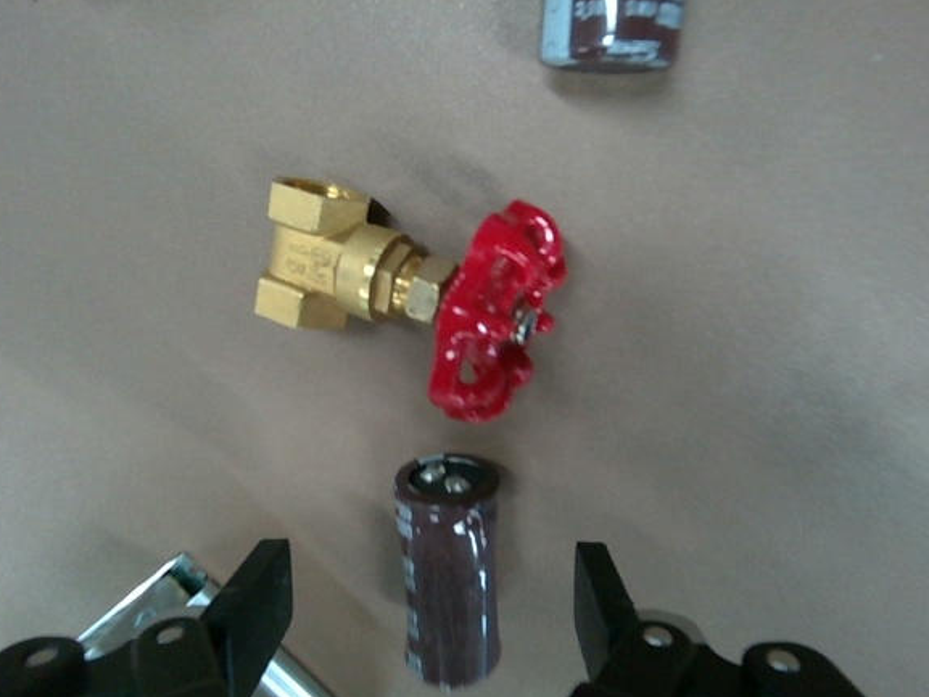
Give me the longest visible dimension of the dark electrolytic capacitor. 0.067 m.
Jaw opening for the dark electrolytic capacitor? 0.025 m.
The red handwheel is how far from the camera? 0.125 m.
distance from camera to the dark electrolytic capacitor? 0.165 m.
